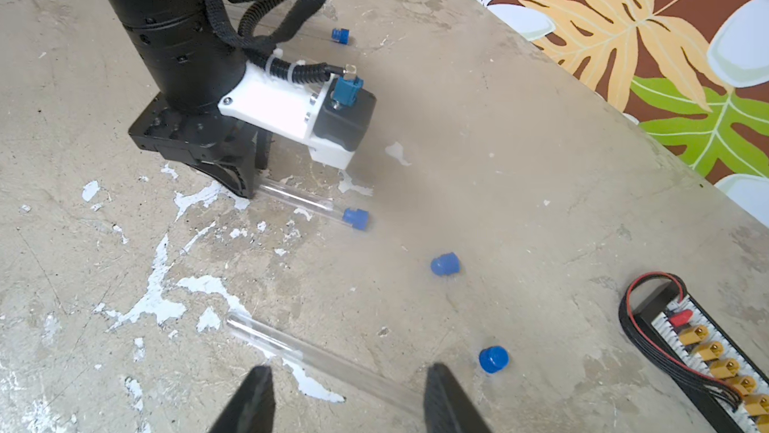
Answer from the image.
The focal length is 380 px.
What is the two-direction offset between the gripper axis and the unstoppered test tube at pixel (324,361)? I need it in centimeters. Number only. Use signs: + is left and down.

(1.8, 14.6)

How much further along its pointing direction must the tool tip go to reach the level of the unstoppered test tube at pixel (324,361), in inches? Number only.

4.8

